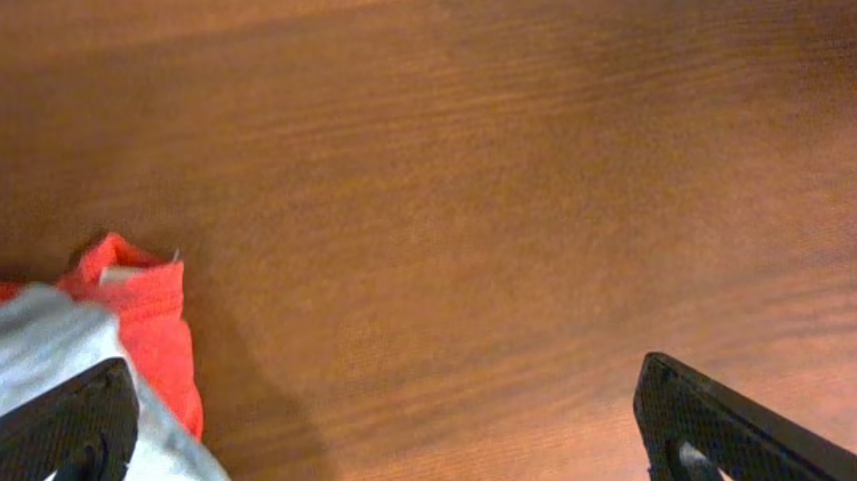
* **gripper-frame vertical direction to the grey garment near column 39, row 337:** down
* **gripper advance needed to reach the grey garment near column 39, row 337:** 112 millimetres
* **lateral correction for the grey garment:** left
